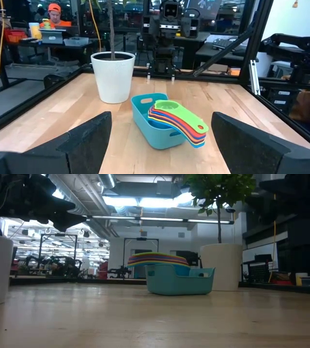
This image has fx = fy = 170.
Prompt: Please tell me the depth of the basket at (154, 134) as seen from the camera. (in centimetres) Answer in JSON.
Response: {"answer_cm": 33.4}

